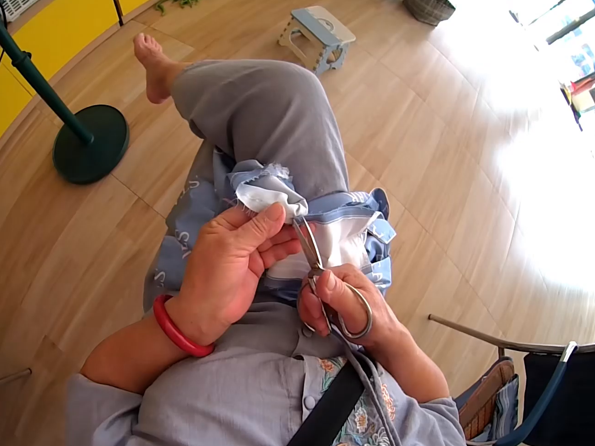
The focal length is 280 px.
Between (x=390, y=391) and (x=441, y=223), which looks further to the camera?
(x=441, y=223)

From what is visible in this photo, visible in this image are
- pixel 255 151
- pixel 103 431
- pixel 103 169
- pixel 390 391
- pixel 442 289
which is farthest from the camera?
pixel 442 289

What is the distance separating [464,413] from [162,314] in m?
0.684

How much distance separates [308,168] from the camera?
0.329 metres

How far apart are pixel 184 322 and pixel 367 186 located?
0.928 metres

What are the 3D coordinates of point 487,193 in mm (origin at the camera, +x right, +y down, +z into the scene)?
(1016, -183, 1244)

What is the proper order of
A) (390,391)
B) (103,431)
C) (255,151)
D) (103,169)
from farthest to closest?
(103,169), (255,151), (390,391), (103,431)

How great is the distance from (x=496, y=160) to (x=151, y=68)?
1720 mm

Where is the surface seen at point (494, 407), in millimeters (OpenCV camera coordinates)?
(565, 460, 496)

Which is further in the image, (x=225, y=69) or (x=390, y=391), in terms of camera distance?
(x=225, y=69)

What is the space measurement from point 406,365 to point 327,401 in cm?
11.6

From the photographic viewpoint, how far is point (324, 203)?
0.337 metres

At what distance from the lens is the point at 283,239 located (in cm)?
26.3

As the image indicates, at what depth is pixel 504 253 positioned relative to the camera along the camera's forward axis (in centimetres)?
123.9

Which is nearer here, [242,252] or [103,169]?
[242,252]

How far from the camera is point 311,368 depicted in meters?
0.229

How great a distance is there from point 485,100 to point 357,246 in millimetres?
1846

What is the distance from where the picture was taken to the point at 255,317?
0.287m

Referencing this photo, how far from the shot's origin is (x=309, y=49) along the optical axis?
102.3 cm

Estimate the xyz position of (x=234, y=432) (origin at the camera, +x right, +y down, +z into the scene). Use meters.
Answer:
(-0.042, 0.157, 0.164)

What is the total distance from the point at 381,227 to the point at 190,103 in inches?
12.62

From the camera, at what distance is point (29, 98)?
66.6 centimetres

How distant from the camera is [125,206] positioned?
0.766 m
